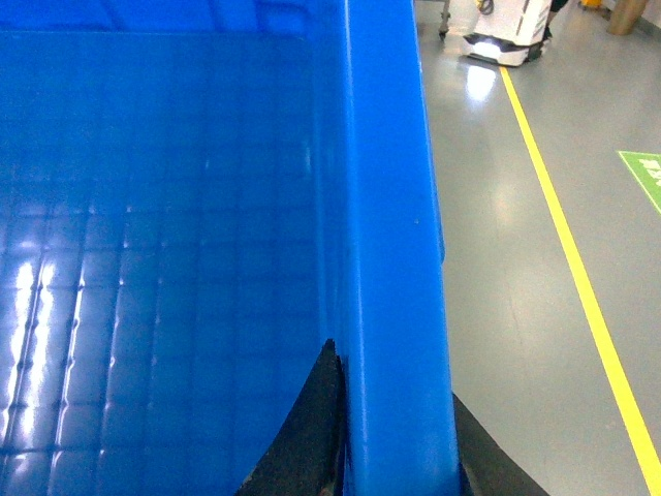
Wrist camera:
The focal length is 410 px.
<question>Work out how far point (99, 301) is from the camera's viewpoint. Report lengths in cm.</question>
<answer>22.3</answer>
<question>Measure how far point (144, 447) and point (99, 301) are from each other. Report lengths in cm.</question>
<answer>8.1</answer>
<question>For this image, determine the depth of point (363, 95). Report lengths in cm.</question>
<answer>8.0</answer>
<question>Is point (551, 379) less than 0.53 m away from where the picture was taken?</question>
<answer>no</answer>
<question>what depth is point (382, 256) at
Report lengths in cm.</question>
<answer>7.2</answer>
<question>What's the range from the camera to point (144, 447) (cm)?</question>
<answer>20.3</answer>
